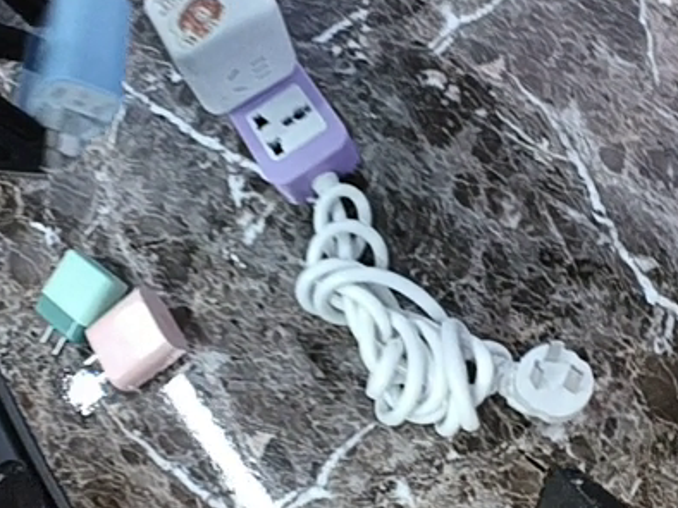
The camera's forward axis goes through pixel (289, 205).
### What are the camera-frame x, y, z coordinates of the purple power strip, in m? The axes are x right, y down, z forward.
(0.002, -0.041, 0.311)

